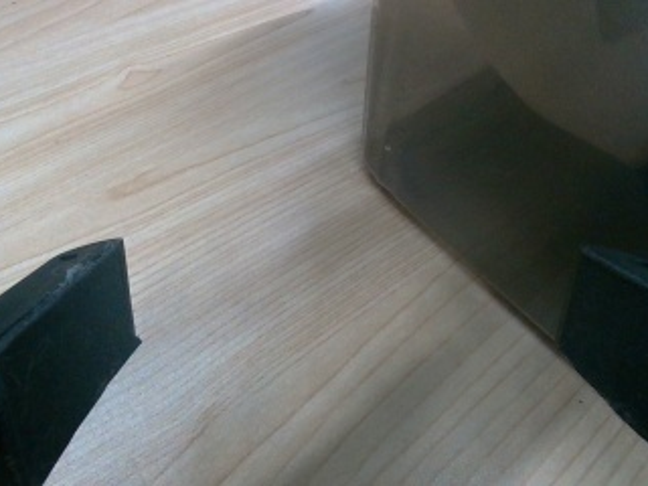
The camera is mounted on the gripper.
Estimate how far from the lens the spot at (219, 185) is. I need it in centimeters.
17.0cm
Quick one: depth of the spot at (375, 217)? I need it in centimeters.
16.8cm
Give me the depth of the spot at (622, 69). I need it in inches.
3.0in
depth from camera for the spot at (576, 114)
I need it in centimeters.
8.5cm
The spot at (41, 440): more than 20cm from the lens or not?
no
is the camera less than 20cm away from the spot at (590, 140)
yes
